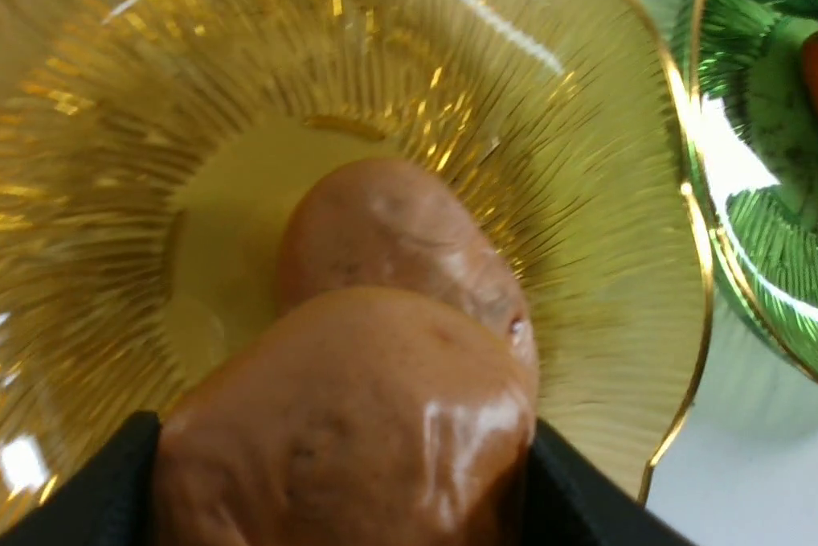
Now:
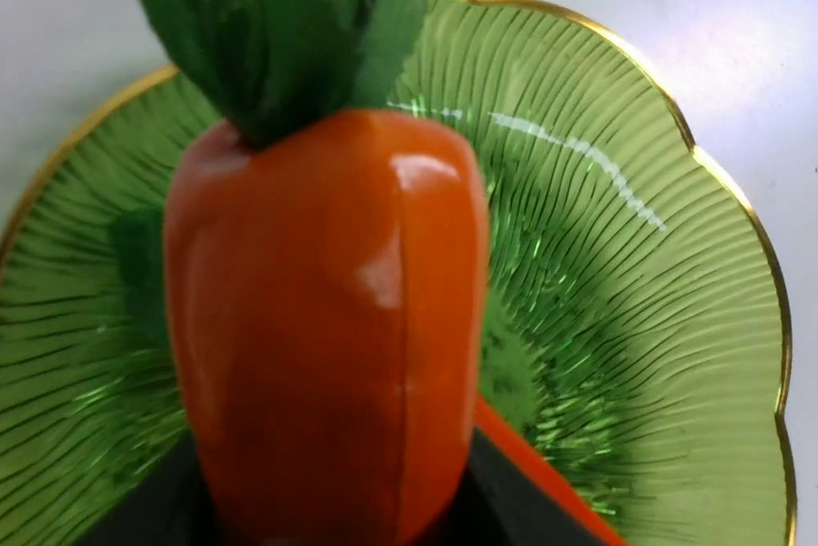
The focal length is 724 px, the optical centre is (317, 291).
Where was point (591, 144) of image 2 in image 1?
out of view
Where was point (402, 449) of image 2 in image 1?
moved
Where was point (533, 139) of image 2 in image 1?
out of view
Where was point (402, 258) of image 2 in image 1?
out of view
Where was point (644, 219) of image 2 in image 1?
out of view
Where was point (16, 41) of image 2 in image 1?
out of view
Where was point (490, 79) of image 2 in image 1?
out of view
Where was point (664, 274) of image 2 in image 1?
out of view
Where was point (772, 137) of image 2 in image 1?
out of view
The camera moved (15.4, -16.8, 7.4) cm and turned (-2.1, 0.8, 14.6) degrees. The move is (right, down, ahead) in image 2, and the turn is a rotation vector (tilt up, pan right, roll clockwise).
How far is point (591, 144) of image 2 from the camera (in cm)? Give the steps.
Match in image 1: out of view, so can't triangulate
Estimated depth ≈ 27.1 cm
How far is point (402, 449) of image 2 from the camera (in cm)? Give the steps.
Match in image 1: it moved, so can't triangulate
Estimated depth ≈ 8.2 cm
